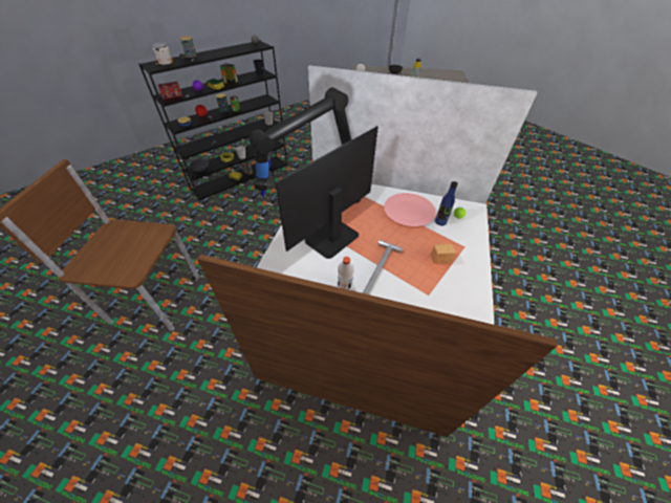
How far away from the viewer does the hammer at (381, 263) sit in m? 1.33 meters
For this image, is the camera closer to the surface at (287, 179) or not, when compared with the box at (442, 254)? Write 1 for yes and 0 for no. 1
Find out if the surface at (367, 284) is farther than 2.3 meters from the camera
Write 1 for yes and 0 for no. 0
How far into the scene is the bottle at (345, 274), counting from the camera in m? 1.17 meters
Please tell me the depth of the surface at (236, 388) as seen from the camera. (Unit: m) 1.62 meters
Looking at this photo, what's the depth of the monitor at (323, 196) in m? 1.22 meters
